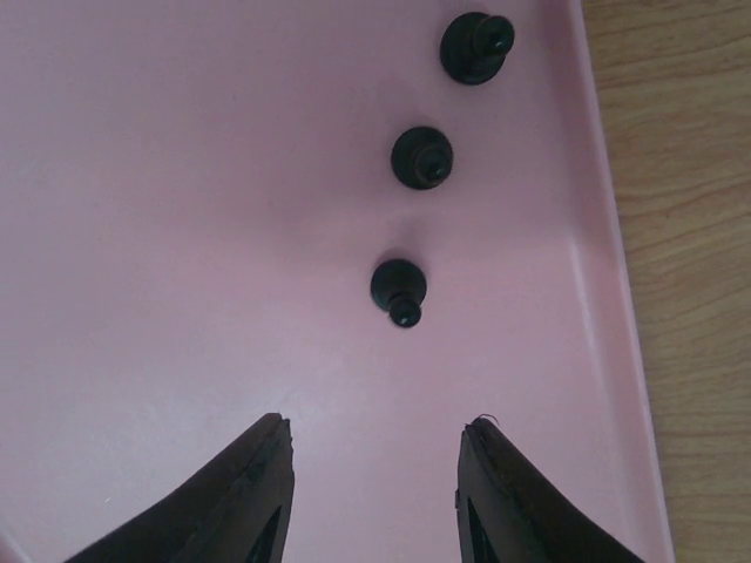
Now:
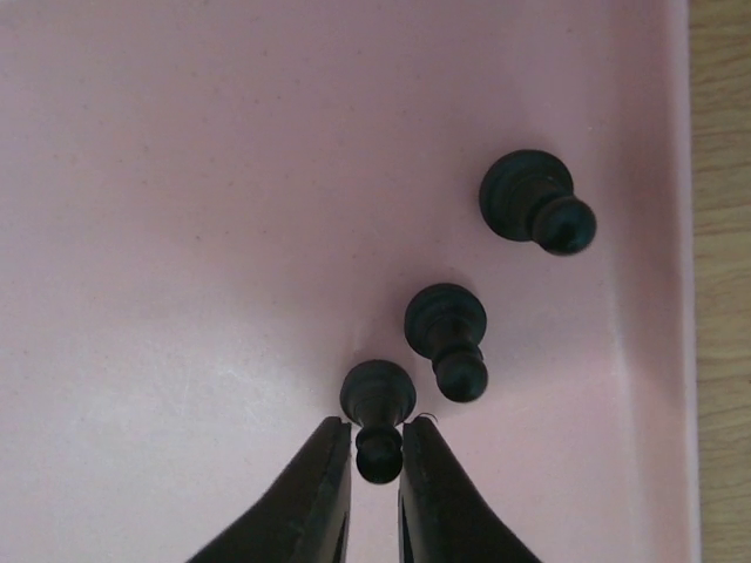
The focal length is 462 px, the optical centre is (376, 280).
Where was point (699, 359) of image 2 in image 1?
[624, 197]
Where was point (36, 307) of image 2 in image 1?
[107, 160]
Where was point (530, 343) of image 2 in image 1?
[489, 179]
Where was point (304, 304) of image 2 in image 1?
[313, 149]
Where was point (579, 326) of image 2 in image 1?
[524, 163]
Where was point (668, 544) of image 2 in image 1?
[622, 375]
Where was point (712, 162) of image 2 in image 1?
[608, 27]
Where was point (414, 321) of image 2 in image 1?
[397, 154]
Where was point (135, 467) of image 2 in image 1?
[176, 310]
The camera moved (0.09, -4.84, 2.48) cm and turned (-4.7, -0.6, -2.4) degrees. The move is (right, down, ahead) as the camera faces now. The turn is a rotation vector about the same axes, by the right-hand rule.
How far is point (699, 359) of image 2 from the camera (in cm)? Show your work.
In image 1: (624, 197)
Lens distortion: small
Without the rotation = (624, 197) rotated by (4.7, 0.6, 2.4) degrees = (639, 168)
Shift in y = 168 − 359 = -191 px
Pixels from centre = 168 − 280 = -112 px
Depth = (focal length × move down − pixels from centre × move ahead) ÷ shift = (462 × (-4.84) − (-112) × 2.48) ÷ (-191) = (-2236.08 − (-277.76)) ÷ (-191) = -1958.32 ÷ (-191) = 10.3 cm
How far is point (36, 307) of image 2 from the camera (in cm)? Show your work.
In image 1: (107, 160)
Lens distortion: small
Without the rotation = (107, 160) rotated by (4.7, 0.6, 2.4) degrees = (113, 108)
Shift in y = 108 − 307 = -199 px
Pixels from centre = 108 − 280 = -172 px
Depth = (focal length × move down − pixels from centre × move ahead) ÷ shift = (462 × (-4.84) − (-172) × 2.48) ÷ (-199) = (-2236.08 − (-426.56)) ÷ (-199) = -1809.52 ÷ (-199) = 9.1 cm
